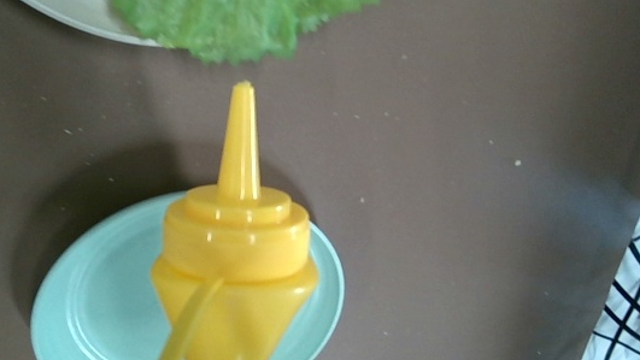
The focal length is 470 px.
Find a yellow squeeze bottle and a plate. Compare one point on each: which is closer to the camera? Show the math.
Yellow squeeze bottle: pixel (238, 231), depth: about 12.0 cm
Plate: pixel (99, 322), depth: about 30.1 cm
Depths: 12.0 < 30.1
Closer to the camera: yellow squeeze bottle
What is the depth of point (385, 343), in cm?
41.5
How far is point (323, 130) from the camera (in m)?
0.284
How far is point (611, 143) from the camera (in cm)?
36.4
